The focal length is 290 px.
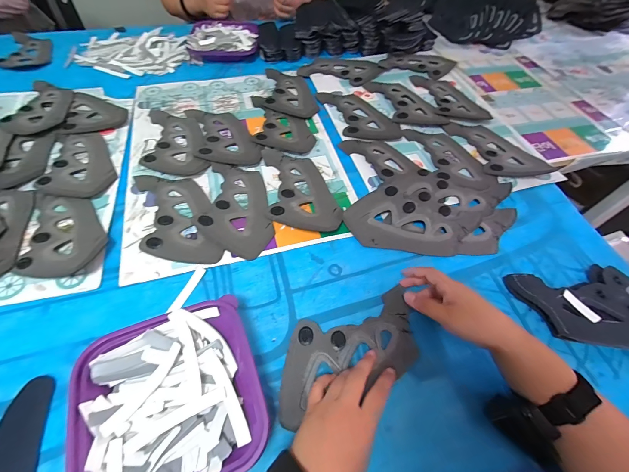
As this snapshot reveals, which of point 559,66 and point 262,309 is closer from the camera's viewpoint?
point 262,309

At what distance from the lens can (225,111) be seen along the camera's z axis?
0.67 m

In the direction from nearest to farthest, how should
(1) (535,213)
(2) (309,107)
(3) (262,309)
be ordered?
(3) (262,309) < (1) (535,213) < (2) (309,107)

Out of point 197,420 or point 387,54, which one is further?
point 387,54

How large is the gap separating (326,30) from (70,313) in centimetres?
84.2

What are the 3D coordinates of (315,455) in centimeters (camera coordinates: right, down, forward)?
(0.1, 19.9, 26.6)

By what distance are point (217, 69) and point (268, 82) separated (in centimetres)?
16.0

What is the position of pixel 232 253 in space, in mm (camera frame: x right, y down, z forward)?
(-127, 28, 454)

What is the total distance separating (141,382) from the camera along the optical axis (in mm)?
329

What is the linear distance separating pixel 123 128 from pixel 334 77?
0.52 m

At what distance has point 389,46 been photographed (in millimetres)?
830

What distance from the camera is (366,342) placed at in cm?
38.5

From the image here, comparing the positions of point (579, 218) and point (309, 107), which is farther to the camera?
point (309, 107)

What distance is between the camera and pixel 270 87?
0.73 m

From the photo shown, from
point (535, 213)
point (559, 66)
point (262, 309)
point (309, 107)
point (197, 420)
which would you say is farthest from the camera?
point (559, 66)

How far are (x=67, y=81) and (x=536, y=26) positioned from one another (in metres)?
1.44

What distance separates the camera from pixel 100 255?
44.1 centimetres

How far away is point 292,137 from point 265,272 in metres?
0.32

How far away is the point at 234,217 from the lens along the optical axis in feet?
1.60

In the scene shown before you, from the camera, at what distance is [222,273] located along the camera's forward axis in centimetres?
43.7

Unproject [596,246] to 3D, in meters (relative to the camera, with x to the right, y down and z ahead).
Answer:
(0.488, 0.018, 0.509)

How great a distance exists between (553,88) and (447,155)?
0.53 metres

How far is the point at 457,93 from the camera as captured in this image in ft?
2.44
